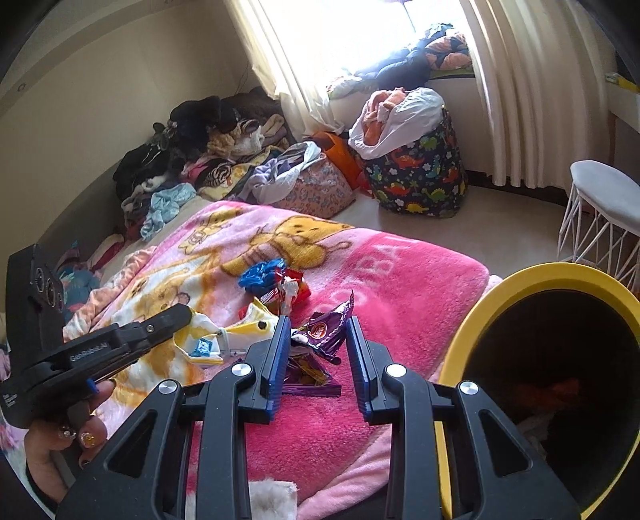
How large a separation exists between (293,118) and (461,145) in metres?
1.174

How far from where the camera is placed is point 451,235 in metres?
1.001

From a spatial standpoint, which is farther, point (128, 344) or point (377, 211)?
point (377, 211)

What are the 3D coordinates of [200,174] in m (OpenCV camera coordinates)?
(-0.833, -0.620, 1.508)

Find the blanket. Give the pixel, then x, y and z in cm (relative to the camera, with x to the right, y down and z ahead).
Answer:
(400, 280), at (9.5, 2.1, 27.3)

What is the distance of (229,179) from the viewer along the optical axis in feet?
5.108

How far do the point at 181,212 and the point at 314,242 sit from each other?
1.067 metres

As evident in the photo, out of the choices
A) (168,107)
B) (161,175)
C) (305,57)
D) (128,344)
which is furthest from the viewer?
(168,107)

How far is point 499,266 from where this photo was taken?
0.776 metres

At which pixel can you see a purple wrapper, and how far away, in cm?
(326,332), 12.8 cm

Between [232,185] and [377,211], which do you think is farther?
[232,185]

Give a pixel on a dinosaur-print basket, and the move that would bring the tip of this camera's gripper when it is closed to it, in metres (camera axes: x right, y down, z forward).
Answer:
[416, 176], offset (0.435, -0.420, 0.857)

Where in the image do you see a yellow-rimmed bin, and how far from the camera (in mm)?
[520, 280], 176 mm

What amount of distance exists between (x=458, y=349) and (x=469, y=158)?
131.0 cm

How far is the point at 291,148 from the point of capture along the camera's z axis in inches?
60.68

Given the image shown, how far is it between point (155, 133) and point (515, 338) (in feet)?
8.391

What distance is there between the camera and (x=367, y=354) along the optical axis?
0.298ft

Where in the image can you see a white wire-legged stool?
[600, 200]

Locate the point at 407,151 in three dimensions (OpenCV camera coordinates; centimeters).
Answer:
(37.7, -47.0, 91.9)

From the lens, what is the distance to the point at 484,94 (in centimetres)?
70.8

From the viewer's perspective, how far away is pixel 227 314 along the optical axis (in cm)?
33.4

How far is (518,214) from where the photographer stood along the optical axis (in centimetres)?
89.2
